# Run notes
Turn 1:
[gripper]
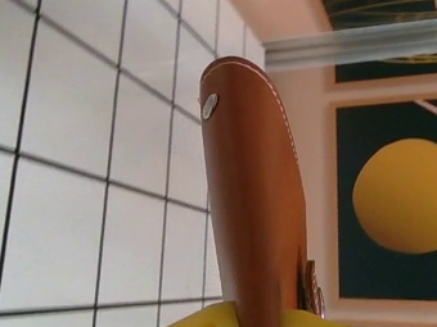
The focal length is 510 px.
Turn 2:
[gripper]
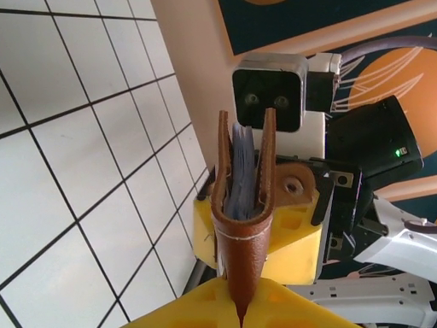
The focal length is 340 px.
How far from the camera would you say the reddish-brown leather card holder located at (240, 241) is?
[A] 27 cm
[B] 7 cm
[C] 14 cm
[B]
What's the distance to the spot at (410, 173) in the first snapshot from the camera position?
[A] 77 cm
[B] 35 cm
[A]
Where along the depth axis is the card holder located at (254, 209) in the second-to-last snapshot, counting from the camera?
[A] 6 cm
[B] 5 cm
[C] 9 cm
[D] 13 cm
[C]
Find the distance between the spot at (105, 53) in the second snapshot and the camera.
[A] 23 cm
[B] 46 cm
[B]
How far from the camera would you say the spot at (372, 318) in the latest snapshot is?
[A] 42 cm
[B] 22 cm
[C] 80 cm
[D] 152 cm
[A]
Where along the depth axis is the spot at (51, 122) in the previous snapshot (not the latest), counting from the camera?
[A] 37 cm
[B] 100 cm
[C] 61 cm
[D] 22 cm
[A]
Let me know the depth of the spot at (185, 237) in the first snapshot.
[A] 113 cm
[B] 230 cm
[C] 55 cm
[C]
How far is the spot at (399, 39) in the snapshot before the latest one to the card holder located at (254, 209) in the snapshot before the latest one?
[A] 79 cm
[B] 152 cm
[A]
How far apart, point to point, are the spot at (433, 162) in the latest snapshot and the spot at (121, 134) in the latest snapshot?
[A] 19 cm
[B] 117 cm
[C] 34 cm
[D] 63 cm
[D]
